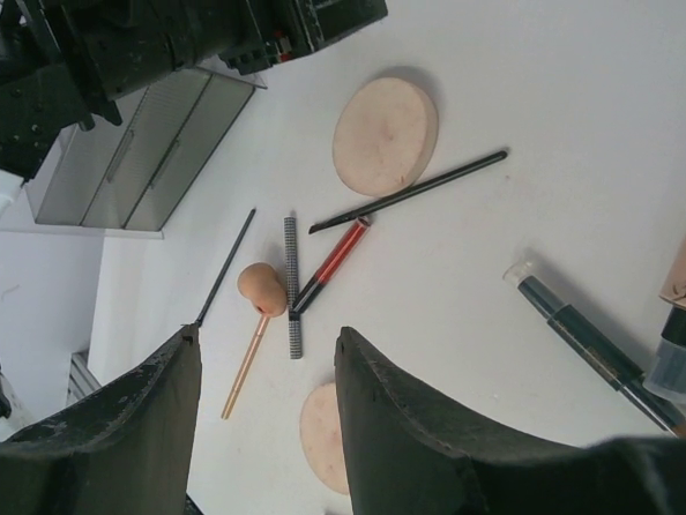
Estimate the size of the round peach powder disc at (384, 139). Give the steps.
Actual span ≈ 8.5 cm
Opposite edges: (364, 193), (406, 81)
Apparent span = sqrt((406 - 364)^2 + (193 - 81)^2) = 120 px
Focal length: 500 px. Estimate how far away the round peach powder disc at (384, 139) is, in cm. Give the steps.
Distance from the camera = focal length * actual span / apparent span = 500 * 8.5 / 120 = 35.4 cm
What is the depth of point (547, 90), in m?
0.296
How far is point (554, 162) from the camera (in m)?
0.292
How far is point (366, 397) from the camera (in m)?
0.101
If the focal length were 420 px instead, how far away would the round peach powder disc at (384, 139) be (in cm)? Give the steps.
Distance from the camera = focal length * actual span / apparent span = 420 * 8.5 / 120 = 29.8 cm
